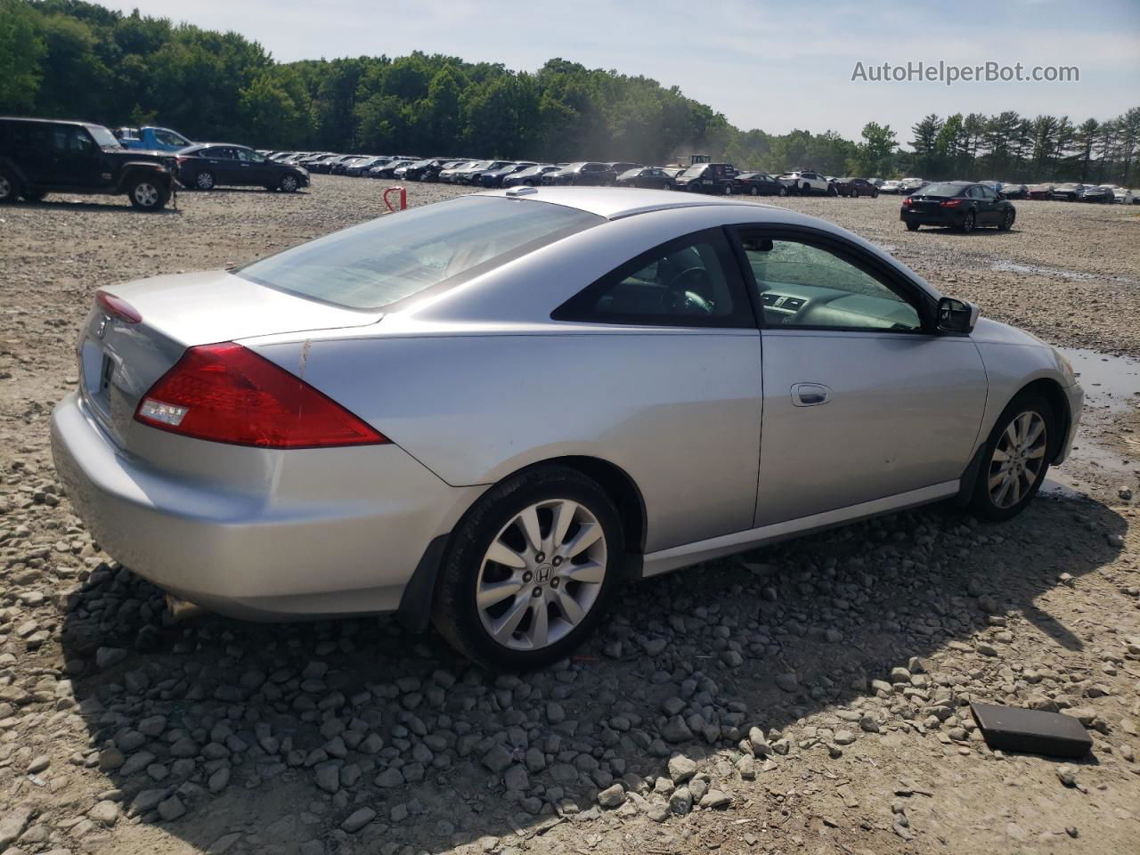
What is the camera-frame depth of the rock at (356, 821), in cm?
252.7
